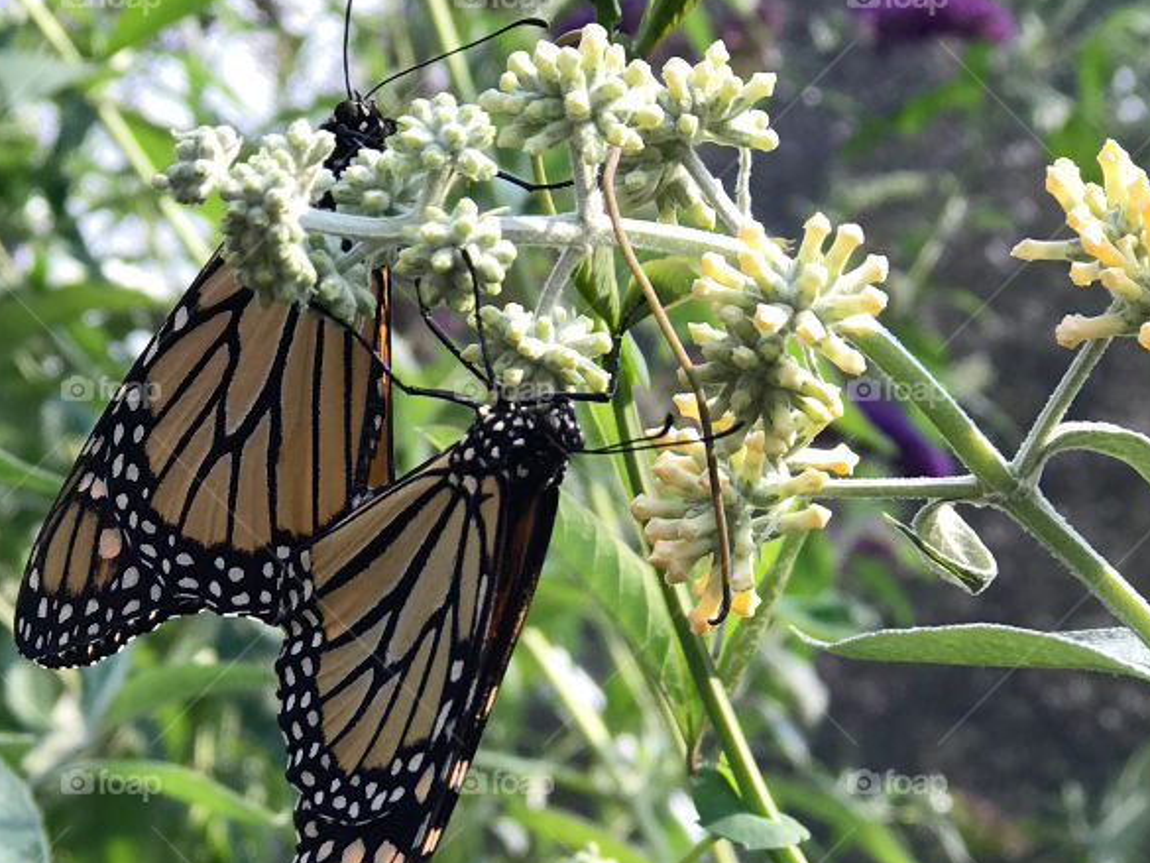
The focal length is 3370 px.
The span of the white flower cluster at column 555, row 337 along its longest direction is 52 mm.
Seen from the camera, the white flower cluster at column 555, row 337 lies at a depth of 252 mm.
